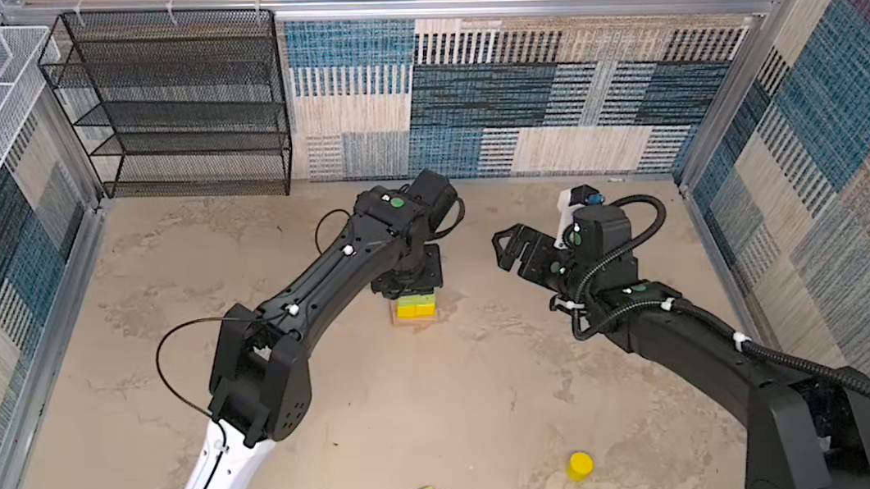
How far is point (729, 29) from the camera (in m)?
1.024
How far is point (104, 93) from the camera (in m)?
1.094
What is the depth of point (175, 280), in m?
1.086
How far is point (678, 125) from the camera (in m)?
1.178
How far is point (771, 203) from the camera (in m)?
1.019
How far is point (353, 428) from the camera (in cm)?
92.1
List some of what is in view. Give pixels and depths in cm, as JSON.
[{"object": "natural wood block", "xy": [397, 320], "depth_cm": 102.3}, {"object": "yellow cylinder block", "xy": [581, 464], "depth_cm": 85.9}, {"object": "black mesh wire shelf", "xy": [170, 102], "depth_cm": 112.0}]
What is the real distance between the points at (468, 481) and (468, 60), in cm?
67.5
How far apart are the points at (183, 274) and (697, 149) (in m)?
0.992
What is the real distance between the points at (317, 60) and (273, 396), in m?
0.652
